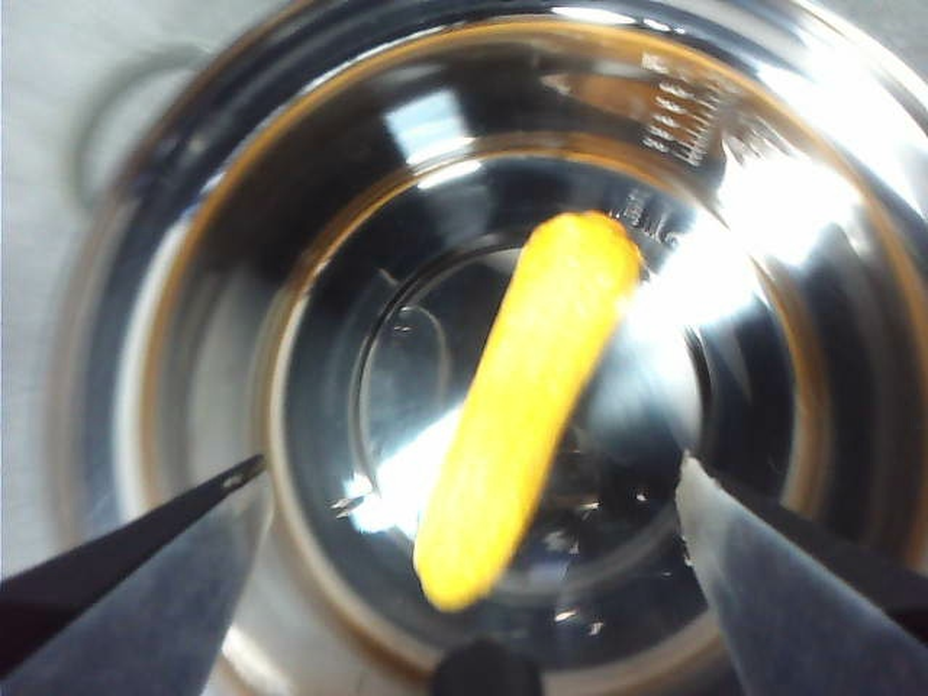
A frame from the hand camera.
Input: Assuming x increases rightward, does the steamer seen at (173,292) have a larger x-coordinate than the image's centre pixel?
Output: No
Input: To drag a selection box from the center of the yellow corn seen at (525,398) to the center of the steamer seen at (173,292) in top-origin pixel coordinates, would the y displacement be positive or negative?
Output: Negative
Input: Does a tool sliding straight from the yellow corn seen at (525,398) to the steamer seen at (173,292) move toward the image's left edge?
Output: Yes
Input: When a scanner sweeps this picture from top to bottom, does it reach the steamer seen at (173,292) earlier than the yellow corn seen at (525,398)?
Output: Yes
